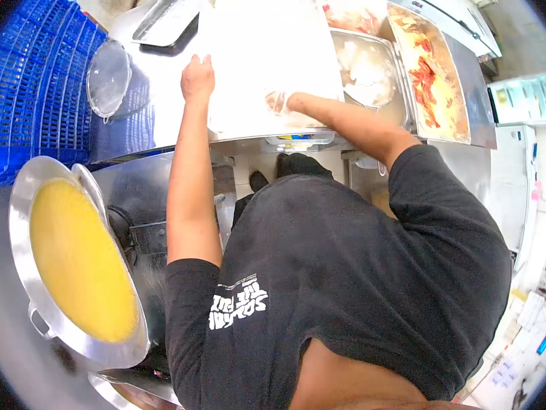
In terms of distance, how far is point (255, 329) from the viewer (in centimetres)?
18.2

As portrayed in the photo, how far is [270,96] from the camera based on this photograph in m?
0.438

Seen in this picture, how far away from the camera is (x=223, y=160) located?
1367mm

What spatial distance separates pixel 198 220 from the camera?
285 millimetres

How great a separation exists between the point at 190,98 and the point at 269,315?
0.381 metres

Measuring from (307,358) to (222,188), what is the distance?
1236 mm

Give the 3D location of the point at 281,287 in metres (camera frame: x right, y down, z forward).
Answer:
(0.009, 0.089, 0.212)

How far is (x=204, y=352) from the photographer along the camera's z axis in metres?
0.169

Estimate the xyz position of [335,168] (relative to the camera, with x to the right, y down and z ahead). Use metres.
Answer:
(0.464, -0.270, 1.498)

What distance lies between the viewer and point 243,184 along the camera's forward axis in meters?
1.348

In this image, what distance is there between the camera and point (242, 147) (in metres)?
1.435

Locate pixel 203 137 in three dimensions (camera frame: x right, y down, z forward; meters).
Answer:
(-0.120, -0.116, 0.335)

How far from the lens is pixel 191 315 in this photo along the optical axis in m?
0.198

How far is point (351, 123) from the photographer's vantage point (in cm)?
32.1

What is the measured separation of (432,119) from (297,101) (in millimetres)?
558
